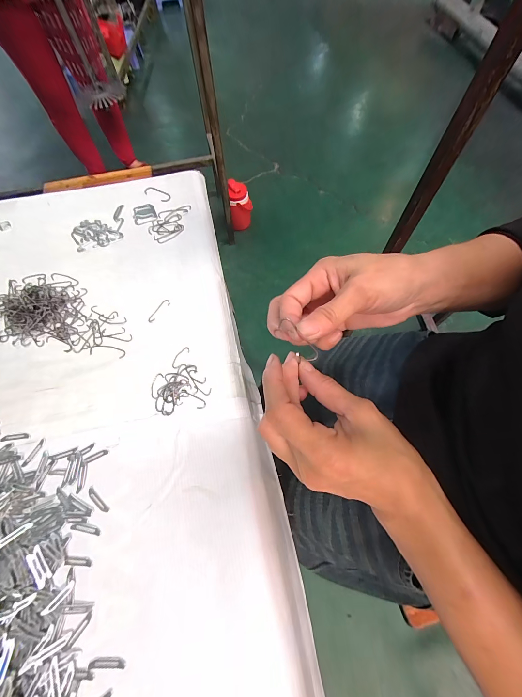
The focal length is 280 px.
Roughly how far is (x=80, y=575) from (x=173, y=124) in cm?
198.4

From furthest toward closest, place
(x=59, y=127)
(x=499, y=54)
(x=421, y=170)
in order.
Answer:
(x=421, y=170) > (x=59, y=127) > (x=499, y=54)

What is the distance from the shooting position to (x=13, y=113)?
3.582 feet

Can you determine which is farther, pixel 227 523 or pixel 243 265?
pixel 243 265

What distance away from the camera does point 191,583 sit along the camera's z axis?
0.272m

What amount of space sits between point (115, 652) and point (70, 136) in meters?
1.518

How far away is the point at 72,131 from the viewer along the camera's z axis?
3.531 ft

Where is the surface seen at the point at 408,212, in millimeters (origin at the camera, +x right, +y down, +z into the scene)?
(320, -294, 611)

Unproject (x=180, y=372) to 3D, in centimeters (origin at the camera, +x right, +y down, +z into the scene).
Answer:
(-10.3, 3.0, 36.2)

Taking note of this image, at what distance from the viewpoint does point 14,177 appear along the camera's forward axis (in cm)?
122.7

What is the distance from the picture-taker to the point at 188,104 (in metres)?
1.649

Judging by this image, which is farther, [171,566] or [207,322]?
[207,322]

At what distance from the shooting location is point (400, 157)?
2.038 metres

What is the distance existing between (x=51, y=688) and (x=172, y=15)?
253.7 centimetres

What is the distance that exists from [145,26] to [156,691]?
2059 mm

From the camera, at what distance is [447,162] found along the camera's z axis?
51.8 centimetres

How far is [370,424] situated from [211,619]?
0.246 meters

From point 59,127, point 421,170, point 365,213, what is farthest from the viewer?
point 421,170

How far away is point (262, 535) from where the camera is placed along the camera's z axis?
299 millimetres

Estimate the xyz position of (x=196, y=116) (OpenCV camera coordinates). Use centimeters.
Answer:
(-39.0, -141.0, 171.8)

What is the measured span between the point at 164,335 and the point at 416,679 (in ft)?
3.967

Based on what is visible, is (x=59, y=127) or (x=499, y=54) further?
(x=59, y=127)

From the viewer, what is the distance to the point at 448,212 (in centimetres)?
170.4
